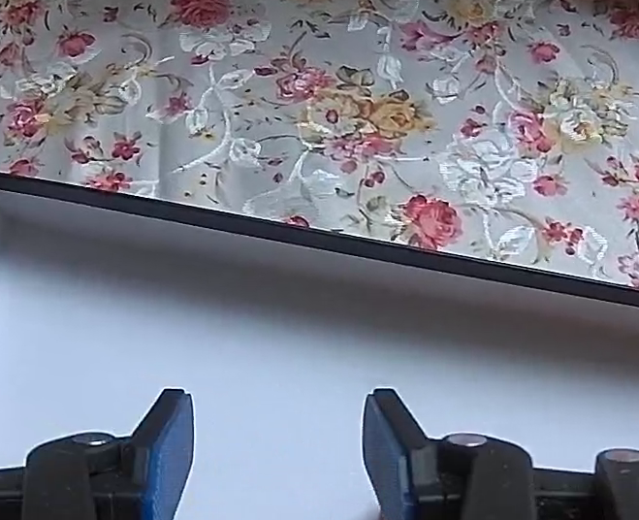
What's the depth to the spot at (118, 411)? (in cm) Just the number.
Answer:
25.8
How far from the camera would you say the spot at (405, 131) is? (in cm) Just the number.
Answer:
31.9
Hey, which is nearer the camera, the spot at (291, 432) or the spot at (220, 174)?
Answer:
spot at (291, 432)
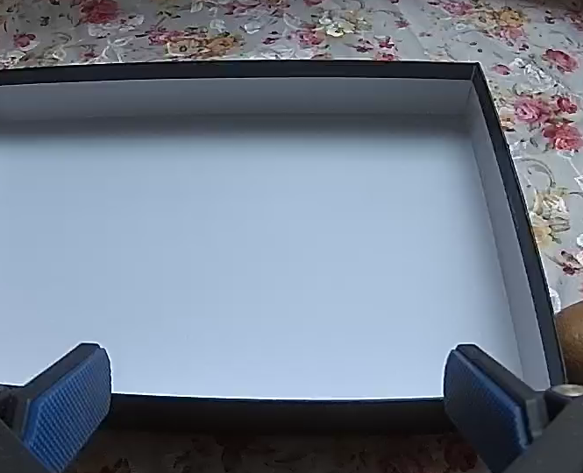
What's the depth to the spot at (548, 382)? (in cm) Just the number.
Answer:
25.4
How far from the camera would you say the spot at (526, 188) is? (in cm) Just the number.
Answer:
36.9
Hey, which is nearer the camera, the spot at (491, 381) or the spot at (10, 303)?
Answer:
spot at (491, 381)
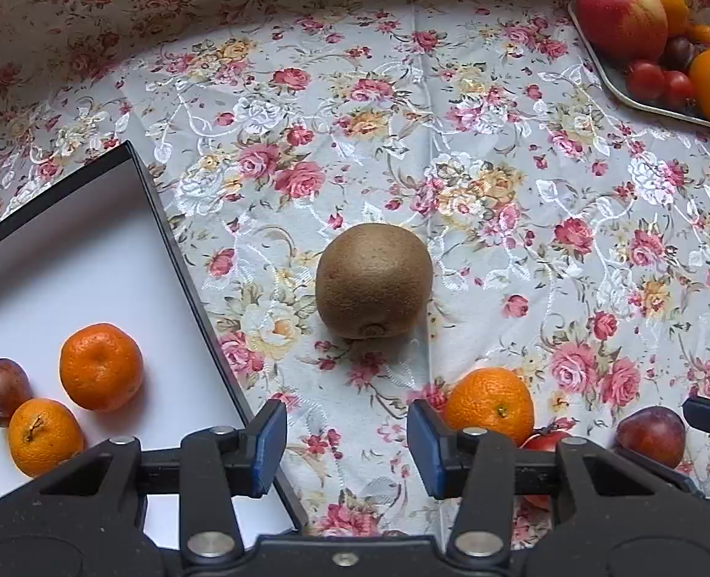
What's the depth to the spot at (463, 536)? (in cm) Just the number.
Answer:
6.0
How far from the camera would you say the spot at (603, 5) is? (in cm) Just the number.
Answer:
25.3
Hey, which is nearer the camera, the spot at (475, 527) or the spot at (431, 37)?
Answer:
spot at (475, 527)
